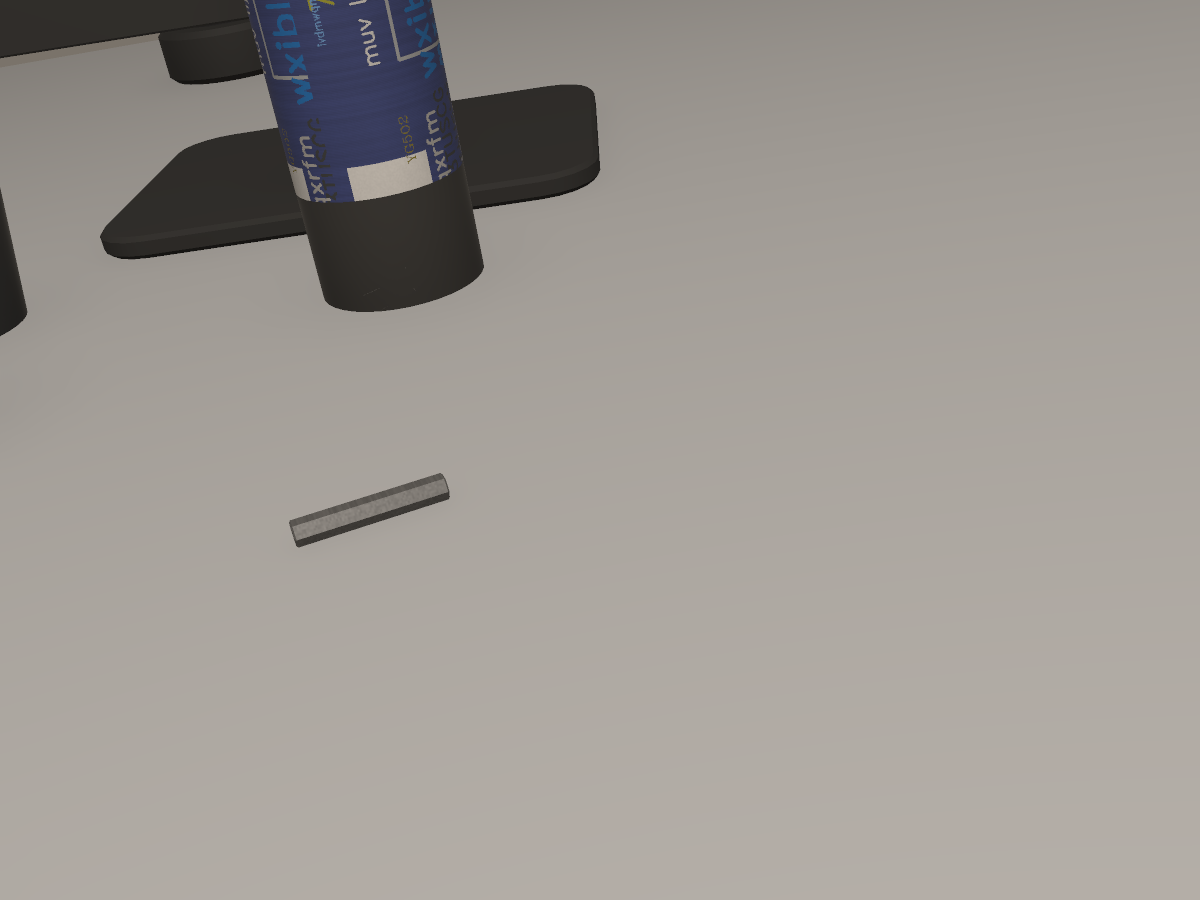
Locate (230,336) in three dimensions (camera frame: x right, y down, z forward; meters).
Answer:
(-0.129, -0.040, 0.449)

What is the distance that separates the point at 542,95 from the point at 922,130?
0.684 ft

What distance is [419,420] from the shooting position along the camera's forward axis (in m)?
0.367

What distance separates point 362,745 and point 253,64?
28.99 inches

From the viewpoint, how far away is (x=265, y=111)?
0.776 m

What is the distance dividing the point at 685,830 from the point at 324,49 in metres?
0.288

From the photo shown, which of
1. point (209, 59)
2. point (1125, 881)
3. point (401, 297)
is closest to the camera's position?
point (1125, 881)

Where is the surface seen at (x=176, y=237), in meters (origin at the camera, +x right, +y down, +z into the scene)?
(-0.178, -0.089, 0.539)

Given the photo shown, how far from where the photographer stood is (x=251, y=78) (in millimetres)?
879

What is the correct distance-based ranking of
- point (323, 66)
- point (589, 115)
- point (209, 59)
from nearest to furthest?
point (323, 66) < point (589, 115) < point (209, 59)

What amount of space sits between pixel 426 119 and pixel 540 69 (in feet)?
1.175

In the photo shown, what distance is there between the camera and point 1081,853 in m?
0.198

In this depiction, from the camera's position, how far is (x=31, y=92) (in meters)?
0.962

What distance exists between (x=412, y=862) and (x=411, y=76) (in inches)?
11.04

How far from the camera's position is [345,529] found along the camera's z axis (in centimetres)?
31.6

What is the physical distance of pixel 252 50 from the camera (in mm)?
876

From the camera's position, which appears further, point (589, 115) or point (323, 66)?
point (589, 115)

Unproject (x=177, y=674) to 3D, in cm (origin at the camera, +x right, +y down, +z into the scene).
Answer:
(-9.0, 4.8, 27.5)

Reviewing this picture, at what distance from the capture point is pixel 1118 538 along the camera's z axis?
26.8cm

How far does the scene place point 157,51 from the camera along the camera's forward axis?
1.048 metres

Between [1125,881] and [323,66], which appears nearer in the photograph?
[1125,881]

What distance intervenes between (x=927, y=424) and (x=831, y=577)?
0.070m
